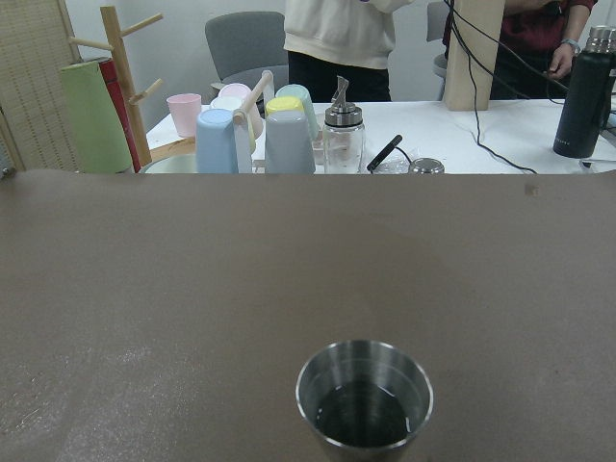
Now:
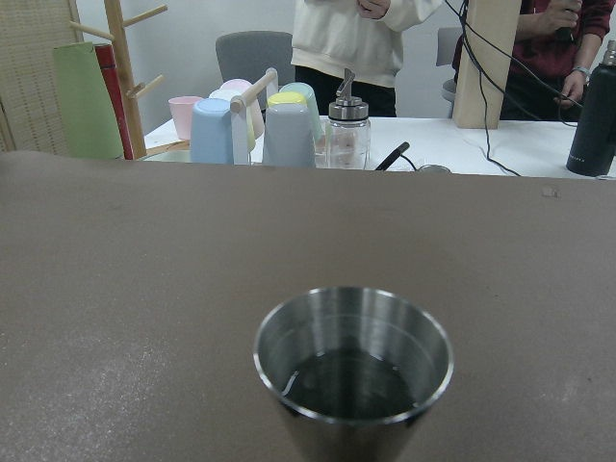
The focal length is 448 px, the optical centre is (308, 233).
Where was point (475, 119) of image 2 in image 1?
[466, 102]
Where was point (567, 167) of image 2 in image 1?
[553, 150]
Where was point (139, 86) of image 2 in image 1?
[141, 95]
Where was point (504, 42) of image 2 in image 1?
[492, 27]
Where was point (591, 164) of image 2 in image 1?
[576, 147]
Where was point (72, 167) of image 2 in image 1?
[89, 184]
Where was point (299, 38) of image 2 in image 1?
[291, 23]
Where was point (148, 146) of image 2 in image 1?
[151, 148]
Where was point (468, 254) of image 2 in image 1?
[456, 258]
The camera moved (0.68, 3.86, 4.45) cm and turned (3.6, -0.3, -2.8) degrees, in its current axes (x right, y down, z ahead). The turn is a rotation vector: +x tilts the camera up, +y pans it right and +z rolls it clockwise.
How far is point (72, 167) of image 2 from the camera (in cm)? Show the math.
In image 1: (89, 184)
Lens distortion: small
Without the rotation = (89, 184) rotated by (-3.6, 0.3, 2.8) degrees = (95, 202)
Disparity in y = 202 − 167 = 35 px
Pixels from centre = 202 − 233 = -31 px
Depth = (focal length × move down − pixels from centre × move ahead) ÷ disparity = (448 × 3.86 − (-31) × 4.45) ÷ 35 = (1729.28 − (-137.95)) ÷ 35 = 1867.23 ÷ 35 = 53.3 cm
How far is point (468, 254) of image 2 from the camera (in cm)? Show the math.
In image 1: (456, 258)
Lens distortion: small
Without the rotation = (456, 258) rotated by (-3.6, 0.3, 2.8) degrees = (457, 294)
Disparity in y = 294 − 254 = 40 px
Pixels from centre = 294 − 233 = 61 px
Depth = (focal length × move down − pixels from centre × move ahead) ÷ disparity = (448 × 3.86 − 61 × 4.45) ÷ 40 = (1729.28 − 271.45) ÷ 40 = 1457.83 ÷ 40 = 36.4 cm
